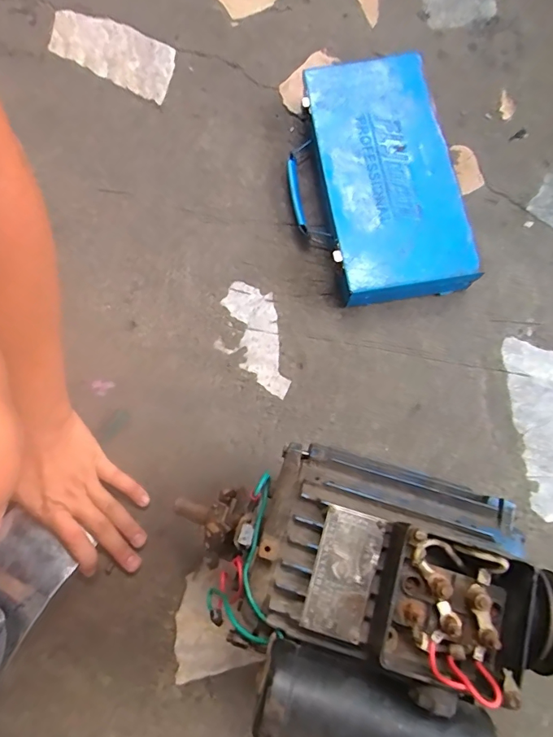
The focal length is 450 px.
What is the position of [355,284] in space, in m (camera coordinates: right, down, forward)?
(0.086, -0.091, 0.492)

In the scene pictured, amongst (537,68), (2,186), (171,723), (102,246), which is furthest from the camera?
(537,68)

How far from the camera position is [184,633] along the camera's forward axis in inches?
17.84

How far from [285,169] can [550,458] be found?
459mm

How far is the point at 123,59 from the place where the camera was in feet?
2.046

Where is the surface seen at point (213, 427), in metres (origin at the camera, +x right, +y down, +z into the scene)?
(-0.070, 0.066, 0.505)

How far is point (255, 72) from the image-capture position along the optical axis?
24.36 inches

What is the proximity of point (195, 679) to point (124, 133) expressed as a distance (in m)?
0.644

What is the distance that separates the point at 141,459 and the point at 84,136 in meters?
0.427

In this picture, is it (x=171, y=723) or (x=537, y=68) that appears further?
(x=537, y=68)

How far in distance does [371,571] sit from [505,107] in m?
0.613

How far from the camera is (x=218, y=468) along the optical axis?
49.7 cm

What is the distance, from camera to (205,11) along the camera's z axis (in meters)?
0.653

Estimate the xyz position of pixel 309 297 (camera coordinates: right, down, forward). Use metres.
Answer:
(0.040, -0.085, 0.543)

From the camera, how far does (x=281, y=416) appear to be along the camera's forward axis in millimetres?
513

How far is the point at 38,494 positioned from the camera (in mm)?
440

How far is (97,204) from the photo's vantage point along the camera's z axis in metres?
0.573

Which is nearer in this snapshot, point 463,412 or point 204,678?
point 204,678

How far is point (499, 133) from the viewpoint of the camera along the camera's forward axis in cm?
59.8

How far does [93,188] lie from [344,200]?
0.318 m

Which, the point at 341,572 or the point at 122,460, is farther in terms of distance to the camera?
the point at 122,460

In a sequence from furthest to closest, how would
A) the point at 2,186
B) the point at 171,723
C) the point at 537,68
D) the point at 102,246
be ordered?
1. the point at 537,68
2. the point at 102,246
3. the point at 171,723
4. the point at 2,186

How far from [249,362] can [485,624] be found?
33.6 cm
